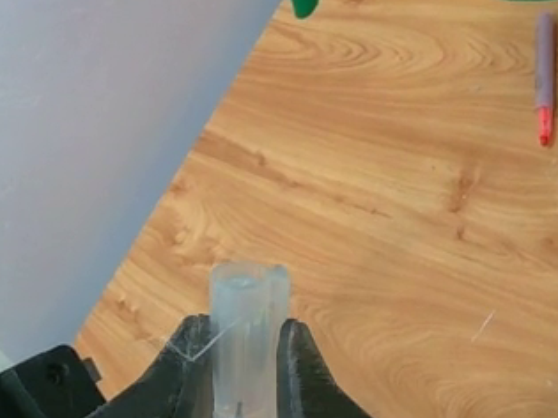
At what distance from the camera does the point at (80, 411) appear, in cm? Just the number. 22.2
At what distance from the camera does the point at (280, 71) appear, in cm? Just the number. 69.5
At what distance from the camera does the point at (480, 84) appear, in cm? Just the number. 52.2
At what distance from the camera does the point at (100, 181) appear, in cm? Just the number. 72.8
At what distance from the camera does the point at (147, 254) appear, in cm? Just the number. 70.0
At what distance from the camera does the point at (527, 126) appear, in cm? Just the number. 47.7
